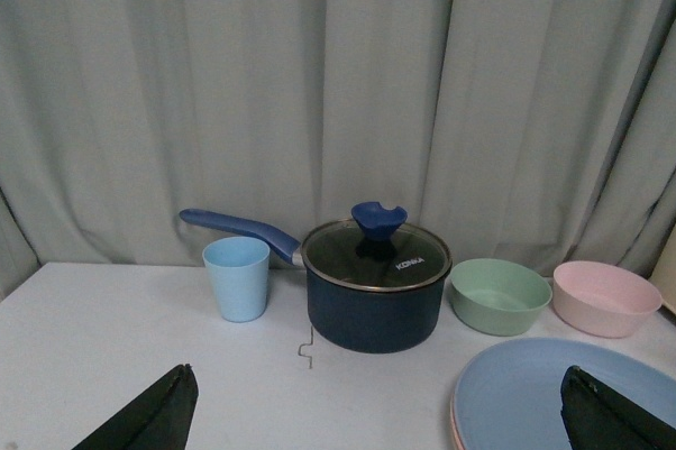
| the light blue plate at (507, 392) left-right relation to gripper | right |
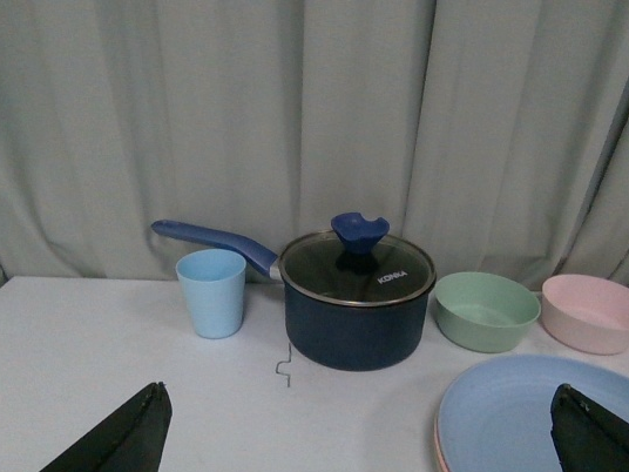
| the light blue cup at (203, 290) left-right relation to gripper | left |
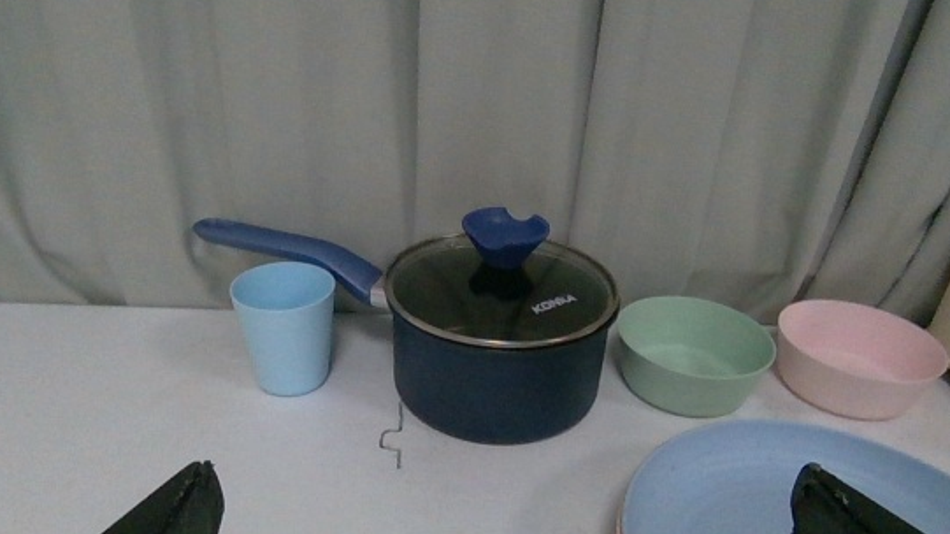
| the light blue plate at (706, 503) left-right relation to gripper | right |
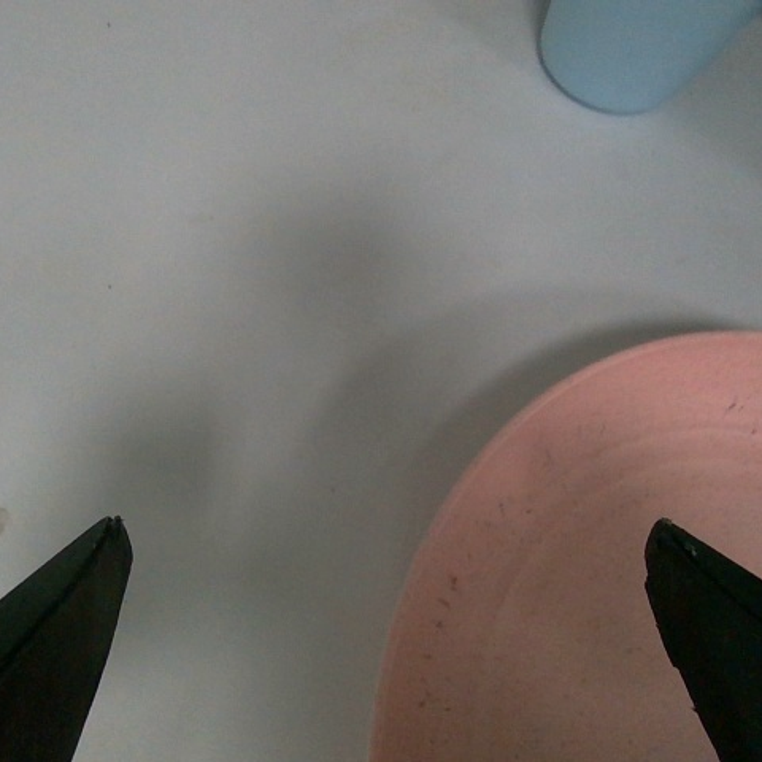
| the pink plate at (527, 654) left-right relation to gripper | right |
